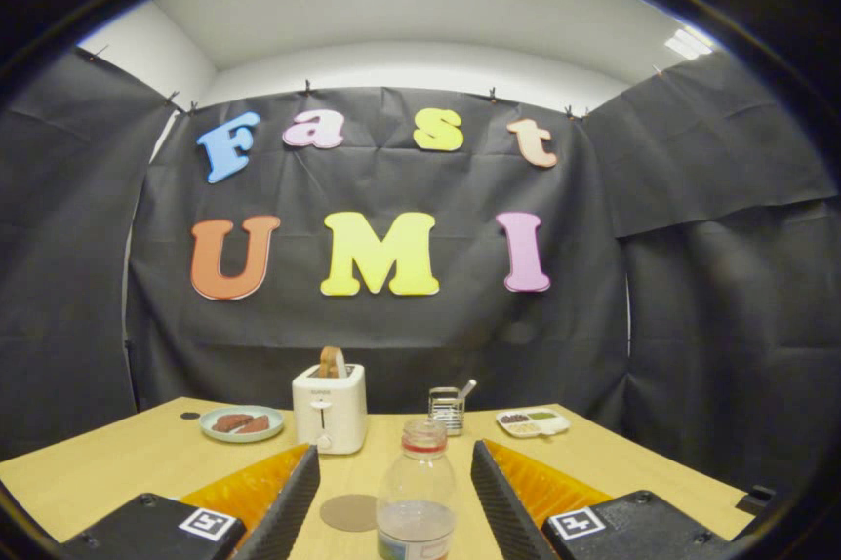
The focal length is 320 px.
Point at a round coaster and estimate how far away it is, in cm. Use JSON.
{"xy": [349, 510], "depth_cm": 36.8}
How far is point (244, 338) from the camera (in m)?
0.888
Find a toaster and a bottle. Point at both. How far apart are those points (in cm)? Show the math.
Toaster: pixel (332, 411), depth ≈ 52.4 cm
Bottle: pixel (419, 481), depth ≈ 18.5 cm
Difference in the image plane ≈ 13.5 cm
Depth difference = 52.4 - 18.5 = 33.9 cm
Distance = √(difference in the image plane² + depth difference²) = √(13.5² + 33.9²) = 36.5 cm
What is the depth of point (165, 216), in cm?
89.0
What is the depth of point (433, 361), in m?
0.902
